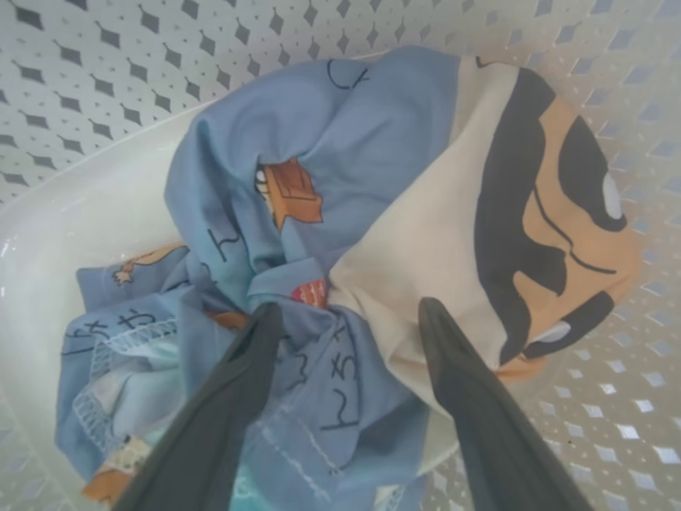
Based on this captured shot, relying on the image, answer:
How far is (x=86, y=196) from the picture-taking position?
0.130m

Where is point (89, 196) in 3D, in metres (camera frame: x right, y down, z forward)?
(-0.092, -0.022, 0.130)

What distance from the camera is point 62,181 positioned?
123mm

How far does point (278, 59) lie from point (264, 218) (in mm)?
56

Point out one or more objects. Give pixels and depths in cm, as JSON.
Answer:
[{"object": "clothes", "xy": [333, 177], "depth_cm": 9.6}]

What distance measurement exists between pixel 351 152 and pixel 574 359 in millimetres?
135

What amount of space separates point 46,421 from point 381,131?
0.549 feet

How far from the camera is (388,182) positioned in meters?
0.096

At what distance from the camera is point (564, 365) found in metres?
0.149

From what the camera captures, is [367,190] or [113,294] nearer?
[367,190]

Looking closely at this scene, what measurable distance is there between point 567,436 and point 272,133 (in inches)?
6.45

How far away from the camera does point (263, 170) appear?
94 millimetres

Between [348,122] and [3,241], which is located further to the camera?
[3,241]

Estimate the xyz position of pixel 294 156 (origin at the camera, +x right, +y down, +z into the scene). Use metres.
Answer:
(-0.012, -0.027, 0.095)

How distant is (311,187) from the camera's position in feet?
0.317

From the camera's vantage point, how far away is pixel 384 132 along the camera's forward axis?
0.305 feet

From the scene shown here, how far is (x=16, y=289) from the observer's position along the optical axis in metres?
0.134
